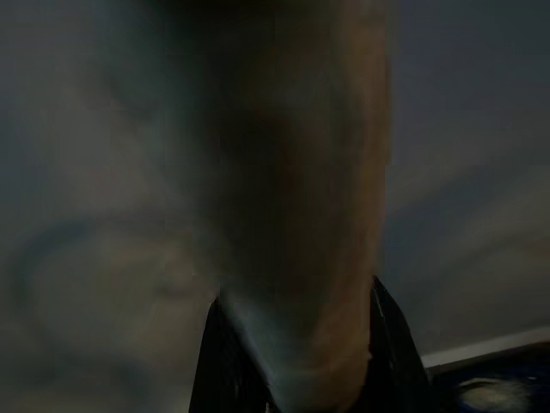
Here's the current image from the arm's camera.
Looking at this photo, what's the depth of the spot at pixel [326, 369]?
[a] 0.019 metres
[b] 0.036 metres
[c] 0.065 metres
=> c
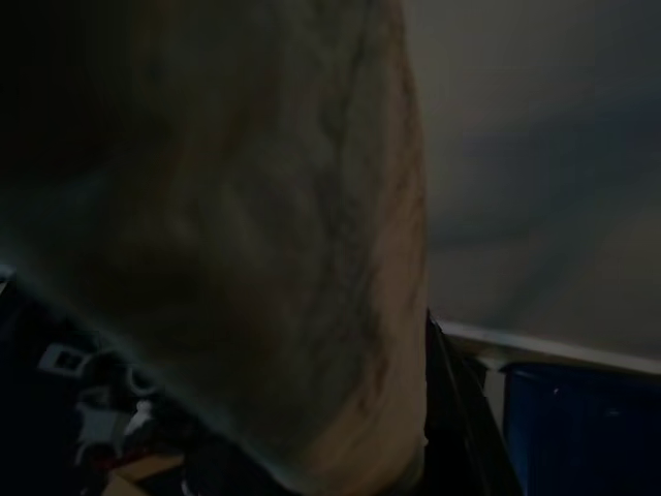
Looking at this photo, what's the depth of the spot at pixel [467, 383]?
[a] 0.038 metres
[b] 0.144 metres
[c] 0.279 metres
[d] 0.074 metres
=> d
